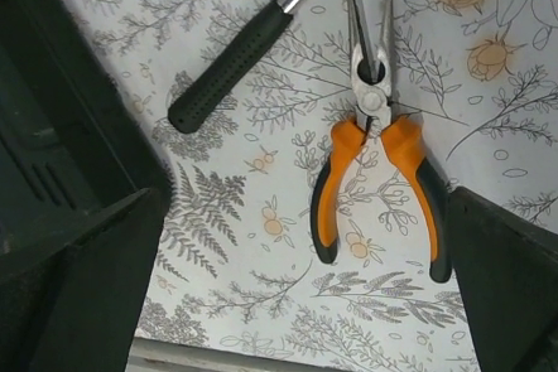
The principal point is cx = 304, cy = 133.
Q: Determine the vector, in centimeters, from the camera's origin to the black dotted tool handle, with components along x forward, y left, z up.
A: (29.6, 6.9, 1.3)
